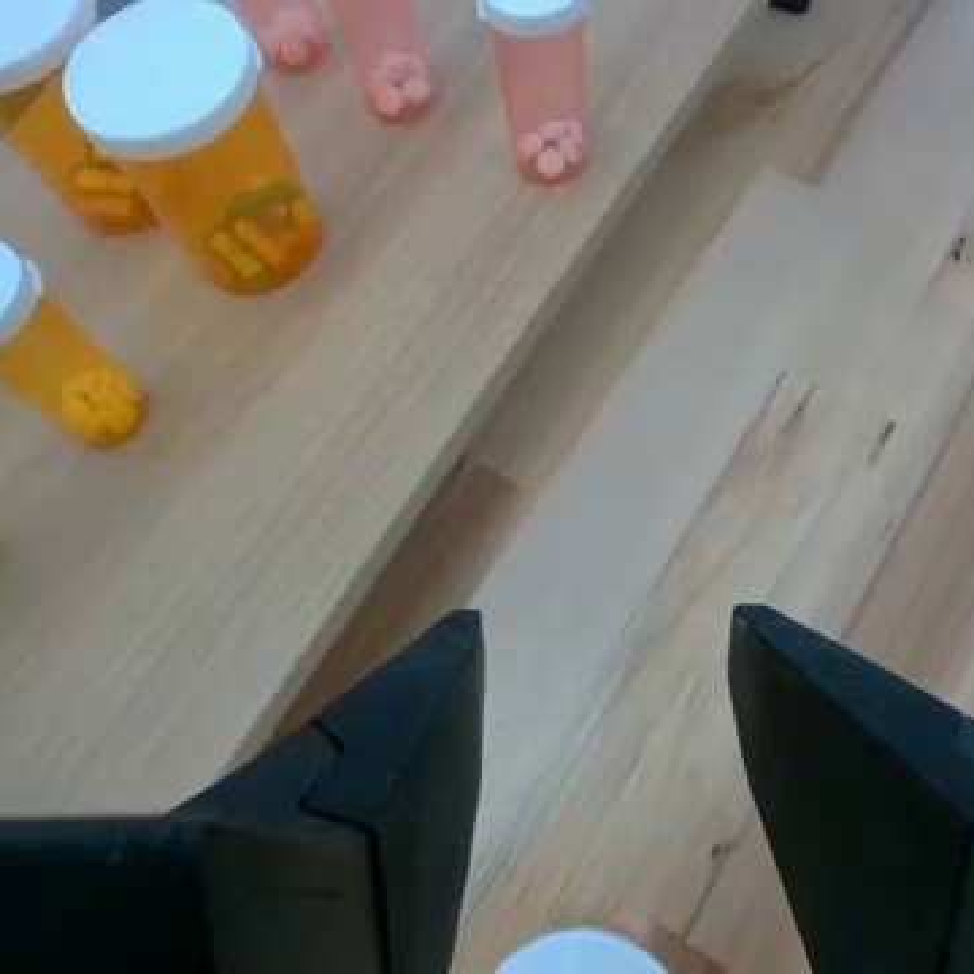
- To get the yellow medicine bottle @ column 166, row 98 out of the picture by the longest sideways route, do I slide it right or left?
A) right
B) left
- A)
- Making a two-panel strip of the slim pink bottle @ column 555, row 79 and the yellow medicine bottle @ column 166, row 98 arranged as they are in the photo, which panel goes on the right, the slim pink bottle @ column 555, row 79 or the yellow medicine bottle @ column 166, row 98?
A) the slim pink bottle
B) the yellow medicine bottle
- A)
